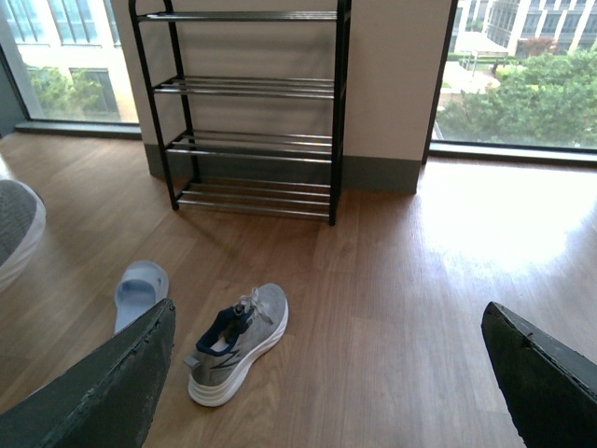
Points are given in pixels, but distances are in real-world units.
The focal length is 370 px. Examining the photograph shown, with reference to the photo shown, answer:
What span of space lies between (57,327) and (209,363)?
1.231ft

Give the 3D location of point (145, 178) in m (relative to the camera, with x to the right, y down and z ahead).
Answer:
(-0.563, -0.183, 1.366)

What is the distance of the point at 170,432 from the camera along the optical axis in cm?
58.8

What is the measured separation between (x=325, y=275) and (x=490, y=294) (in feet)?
1.234

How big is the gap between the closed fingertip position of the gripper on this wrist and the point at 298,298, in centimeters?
74.3

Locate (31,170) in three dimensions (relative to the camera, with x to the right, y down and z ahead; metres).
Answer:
(-1.037, -0.225, 1.427)

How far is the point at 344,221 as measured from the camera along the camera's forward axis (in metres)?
1.111

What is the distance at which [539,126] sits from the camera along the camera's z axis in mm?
1529

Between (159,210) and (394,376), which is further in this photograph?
(159,210)

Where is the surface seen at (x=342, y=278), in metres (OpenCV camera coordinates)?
(0.105, 0.120, 0.886)

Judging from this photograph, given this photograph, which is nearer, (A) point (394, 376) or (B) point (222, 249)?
(A) point (394, 376)

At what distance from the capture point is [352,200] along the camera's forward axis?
123.0cm

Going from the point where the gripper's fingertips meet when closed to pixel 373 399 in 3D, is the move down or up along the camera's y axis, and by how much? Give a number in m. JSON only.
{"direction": "down", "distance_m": 0.270}

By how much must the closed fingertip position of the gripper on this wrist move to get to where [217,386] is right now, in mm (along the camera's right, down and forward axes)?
(-145, 246, 526)

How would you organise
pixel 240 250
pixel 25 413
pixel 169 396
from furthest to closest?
pixel 240 250 → pixel 169 396 → pixel 25 413

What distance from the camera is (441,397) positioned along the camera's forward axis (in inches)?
24.81

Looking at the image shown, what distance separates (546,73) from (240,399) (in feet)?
5.314

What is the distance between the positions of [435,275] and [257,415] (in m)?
0.522

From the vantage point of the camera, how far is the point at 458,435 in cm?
57.9

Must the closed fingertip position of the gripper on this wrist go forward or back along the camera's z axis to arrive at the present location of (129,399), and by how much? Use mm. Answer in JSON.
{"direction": "back", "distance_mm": 24}

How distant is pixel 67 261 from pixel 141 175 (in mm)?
533

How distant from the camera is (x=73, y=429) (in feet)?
0.199

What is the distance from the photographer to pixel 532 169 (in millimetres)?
1447

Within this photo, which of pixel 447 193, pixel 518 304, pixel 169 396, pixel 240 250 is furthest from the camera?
pixel 447 193

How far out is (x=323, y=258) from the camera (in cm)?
95.5

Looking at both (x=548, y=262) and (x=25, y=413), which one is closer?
(x=25, y=413)

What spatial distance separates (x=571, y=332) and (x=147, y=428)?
89.1cm
